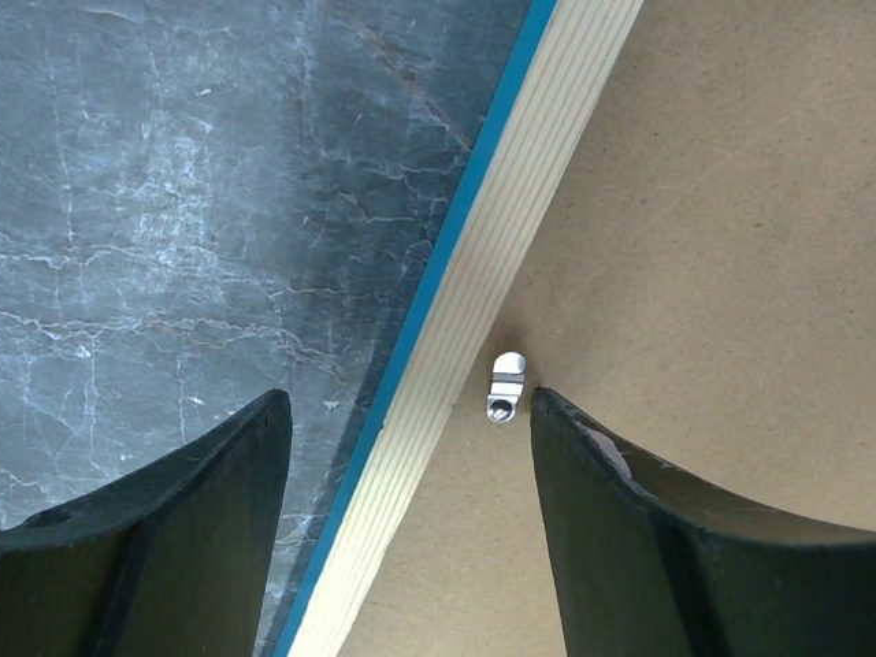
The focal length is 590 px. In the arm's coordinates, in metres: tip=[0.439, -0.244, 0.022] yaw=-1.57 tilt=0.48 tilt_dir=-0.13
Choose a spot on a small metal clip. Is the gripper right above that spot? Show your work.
Small metal clip: at (504, 388)
Going straight down, the gripper lands at: (408, 404)
Gap right in the image: about 0.025 m
Gap up in the image: about 0.003 m
Image right, in the arm's axes = (cos(yaw), sin(yaw)) = (cos(-1.57), sin(-1.57)) = (0.001, -1.000)
Image up, in the arm's axes = (-sin(yaw), cos(yaw)) = (1.000, 0.001)
Move = gap right * image right + gap up * image up = 0.025 * (0.001, -1.000) + 0.003 * (1.000, 0.001) = (0.003, -0.025) m
Goal = tip + move = (0.439, -0.244) + (0.003, -0.025) = (0.442, -0.269) m
Distance to move = sqrt(0.003^2 + (-0.025)^2) = 0.025 m
Lined up (within 0.02 m)? 0.025 >= 0.02, so no
